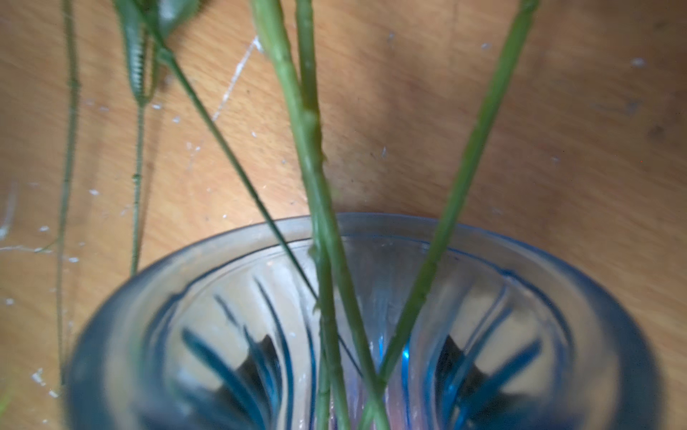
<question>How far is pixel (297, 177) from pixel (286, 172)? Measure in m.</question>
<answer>0.006 metres.</answer>
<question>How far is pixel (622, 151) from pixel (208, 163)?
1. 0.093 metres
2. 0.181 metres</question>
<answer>2</answer>
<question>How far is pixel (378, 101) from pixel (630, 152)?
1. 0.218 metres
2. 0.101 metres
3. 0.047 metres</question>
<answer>2</answer>
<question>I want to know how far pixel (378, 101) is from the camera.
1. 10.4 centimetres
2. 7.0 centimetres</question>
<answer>1</answer>
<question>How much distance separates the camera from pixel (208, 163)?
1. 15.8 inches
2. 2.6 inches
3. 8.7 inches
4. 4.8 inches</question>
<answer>4</answer>
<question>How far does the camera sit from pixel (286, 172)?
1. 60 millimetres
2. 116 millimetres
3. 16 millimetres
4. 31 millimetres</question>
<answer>2</answer>
